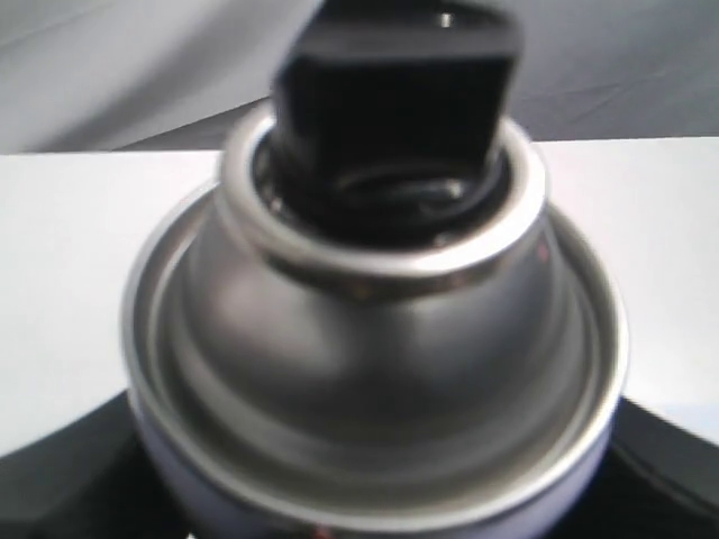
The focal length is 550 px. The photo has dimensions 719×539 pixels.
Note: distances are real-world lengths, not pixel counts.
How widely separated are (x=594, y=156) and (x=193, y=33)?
0.478m

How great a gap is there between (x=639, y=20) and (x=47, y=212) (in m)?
0.734

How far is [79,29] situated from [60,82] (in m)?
0.079

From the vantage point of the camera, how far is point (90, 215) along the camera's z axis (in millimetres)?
487

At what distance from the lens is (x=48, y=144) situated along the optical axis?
2.484ft

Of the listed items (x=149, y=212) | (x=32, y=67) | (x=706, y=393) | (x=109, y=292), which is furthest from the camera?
(x=32, y=67)

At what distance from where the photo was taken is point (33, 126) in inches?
28.89

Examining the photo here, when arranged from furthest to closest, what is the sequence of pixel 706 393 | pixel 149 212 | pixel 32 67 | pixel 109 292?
pixel 32 67
pixel 149 212
pixel 109 292
pixel 706 393

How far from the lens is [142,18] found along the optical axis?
2.142 feet

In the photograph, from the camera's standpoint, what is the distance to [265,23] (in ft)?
2.210

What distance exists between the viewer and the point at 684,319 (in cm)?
40.1

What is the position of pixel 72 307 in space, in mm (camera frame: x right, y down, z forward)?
(-213, 46, 416)

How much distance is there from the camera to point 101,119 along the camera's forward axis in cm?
74.3

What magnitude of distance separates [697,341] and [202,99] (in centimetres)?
62.5

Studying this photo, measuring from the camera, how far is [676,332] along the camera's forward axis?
39.3 centimetres

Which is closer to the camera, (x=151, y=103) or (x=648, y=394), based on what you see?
(x=648, y=394)

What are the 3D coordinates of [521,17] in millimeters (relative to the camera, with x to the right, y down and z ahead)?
(208, -289, 709)

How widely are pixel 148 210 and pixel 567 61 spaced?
595mm

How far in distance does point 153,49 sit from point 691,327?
0.637 meters

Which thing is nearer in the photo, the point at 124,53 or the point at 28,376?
the point at 28,376

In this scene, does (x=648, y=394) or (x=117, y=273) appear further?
(x=117, y=273)

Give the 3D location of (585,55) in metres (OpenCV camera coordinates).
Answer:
(0.312, -0.260, 0.765)

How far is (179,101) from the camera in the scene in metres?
0.740
